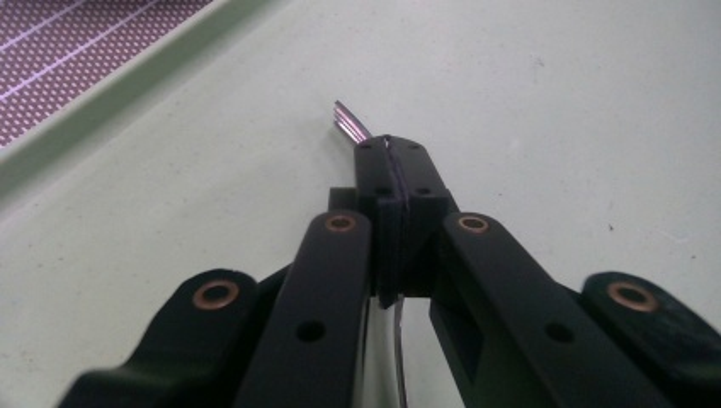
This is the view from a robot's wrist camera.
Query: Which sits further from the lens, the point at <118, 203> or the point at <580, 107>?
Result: the point at <580, 107>
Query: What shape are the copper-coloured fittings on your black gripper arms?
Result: Round, like rings
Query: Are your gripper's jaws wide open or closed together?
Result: Closed together
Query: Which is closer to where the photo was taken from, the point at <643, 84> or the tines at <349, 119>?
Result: the tines at <349, 119>
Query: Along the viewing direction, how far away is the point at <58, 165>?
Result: 105 millimeters
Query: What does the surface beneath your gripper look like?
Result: It is a plain, pale off-white surface with a few small specks and marks.
